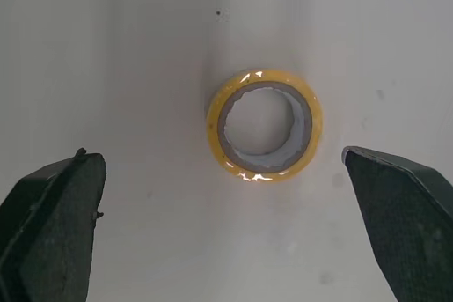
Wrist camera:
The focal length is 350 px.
Determine the physical width of the tape roll. Use cm. Reply in plain English.
=> roughly 4.4cm
distance camera the tape roll
Use cm. Reply in plain English.
=> It's 13.6cm away.
